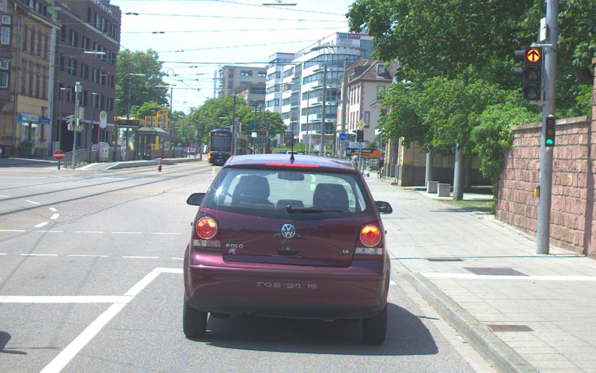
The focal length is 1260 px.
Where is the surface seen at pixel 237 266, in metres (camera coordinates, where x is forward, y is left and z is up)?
(9.54, 0.46, -0.60)

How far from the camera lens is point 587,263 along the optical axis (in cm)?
1763

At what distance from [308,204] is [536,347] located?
6.72ft

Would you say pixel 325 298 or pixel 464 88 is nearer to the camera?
pixel 325 298

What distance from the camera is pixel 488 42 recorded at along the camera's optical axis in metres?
35.3

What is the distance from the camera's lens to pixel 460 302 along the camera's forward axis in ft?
40.3

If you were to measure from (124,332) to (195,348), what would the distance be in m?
0.91

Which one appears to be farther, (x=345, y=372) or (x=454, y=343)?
(x=454, y=343)

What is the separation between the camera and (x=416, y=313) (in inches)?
479

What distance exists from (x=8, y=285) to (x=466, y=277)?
17.4ft

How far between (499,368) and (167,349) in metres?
2.44

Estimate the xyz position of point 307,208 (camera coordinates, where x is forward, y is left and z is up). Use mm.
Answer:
(9918, -74, -175)

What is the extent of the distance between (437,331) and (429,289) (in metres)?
2.97

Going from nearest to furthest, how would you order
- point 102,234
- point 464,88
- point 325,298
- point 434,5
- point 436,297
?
1. point 325,298
2. point 436,297
3. point 102,234
4. point 434,5
5. point 464,88

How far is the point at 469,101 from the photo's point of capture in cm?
4435

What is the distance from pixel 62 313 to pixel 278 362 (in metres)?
2.89

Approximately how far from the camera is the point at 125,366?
8642 mm

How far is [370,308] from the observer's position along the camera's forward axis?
9.48m

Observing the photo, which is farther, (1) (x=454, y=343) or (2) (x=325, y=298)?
(1) (x=454, y=343)

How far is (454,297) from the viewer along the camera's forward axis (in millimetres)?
12725

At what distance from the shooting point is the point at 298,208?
32.5 feet

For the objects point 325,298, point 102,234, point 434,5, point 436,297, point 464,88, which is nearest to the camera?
point 325,298

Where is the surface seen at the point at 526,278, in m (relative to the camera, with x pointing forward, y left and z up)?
(15.06, -2.74, -1.10)
